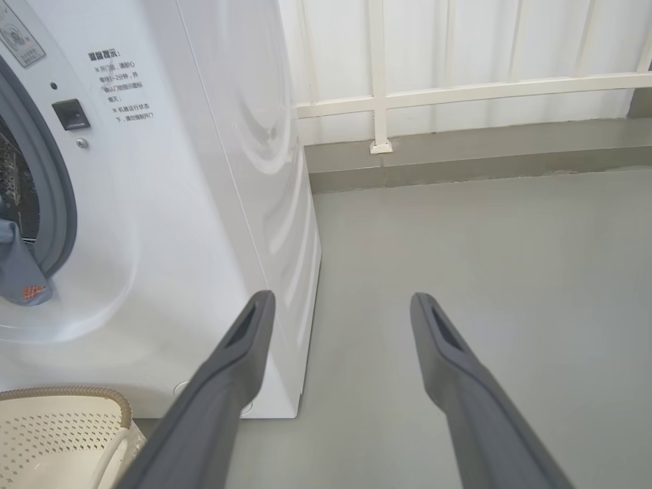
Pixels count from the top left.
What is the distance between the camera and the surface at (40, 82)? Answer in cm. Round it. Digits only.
25

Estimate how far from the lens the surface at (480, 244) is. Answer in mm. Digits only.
768

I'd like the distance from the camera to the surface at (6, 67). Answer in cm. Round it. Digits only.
24

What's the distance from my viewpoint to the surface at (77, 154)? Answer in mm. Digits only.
283

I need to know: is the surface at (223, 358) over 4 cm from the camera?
Yes.

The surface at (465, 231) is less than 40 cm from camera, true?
No.

